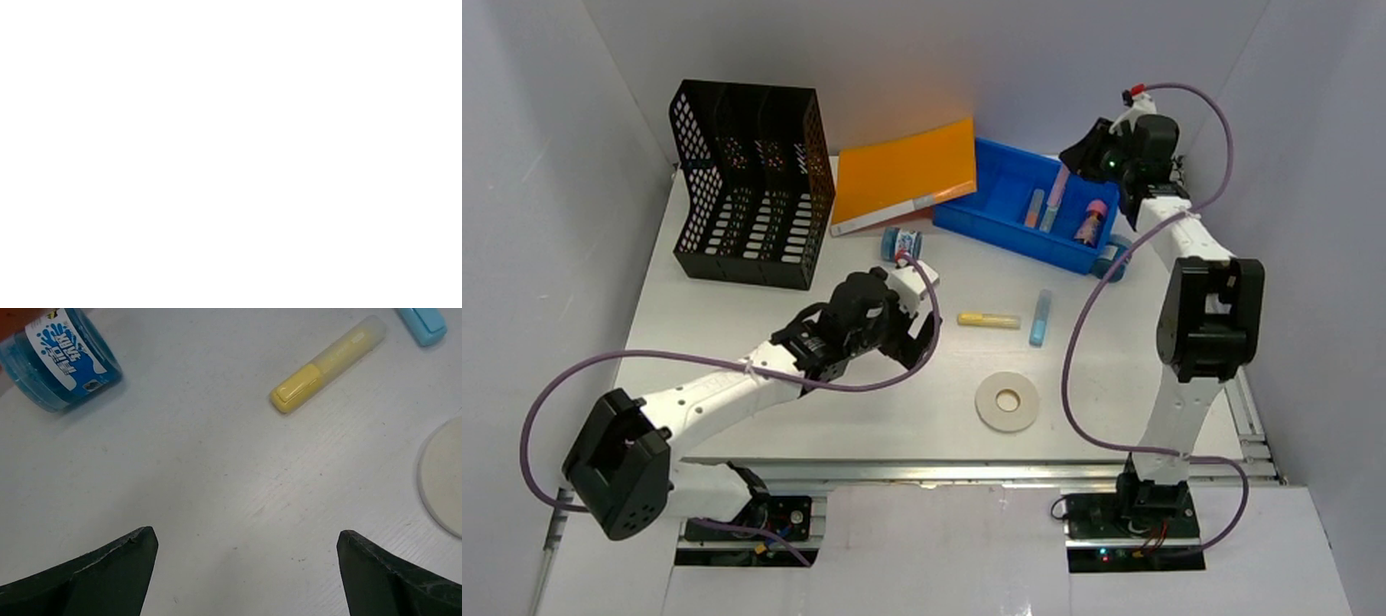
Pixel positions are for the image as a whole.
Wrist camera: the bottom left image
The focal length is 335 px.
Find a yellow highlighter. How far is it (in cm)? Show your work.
Position in the image: (331, 363)
Edge pixels: (275, 406), (383, 323)
Span in pixels = sqrt((383 - 275)^2 + (406 - 323)^2) = 136 px
Physical span ≈ 12.2 cm
Depth = focal length * physical span / span in pixels = 335 * 12.2 / 136 = 30.1 cm
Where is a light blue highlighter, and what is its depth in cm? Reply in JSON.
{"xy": [417, 312], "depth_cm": 28.4}
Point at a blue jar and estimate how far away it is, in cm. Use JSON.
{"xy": [59, 355], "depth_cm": 25.7}
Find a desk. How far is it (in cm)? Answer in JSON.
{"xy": [231, 462], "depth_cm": 29.5}
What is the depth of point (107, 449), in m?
0.306
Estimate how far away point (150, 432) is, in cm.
30.4
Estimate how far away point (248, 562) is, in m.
0.282
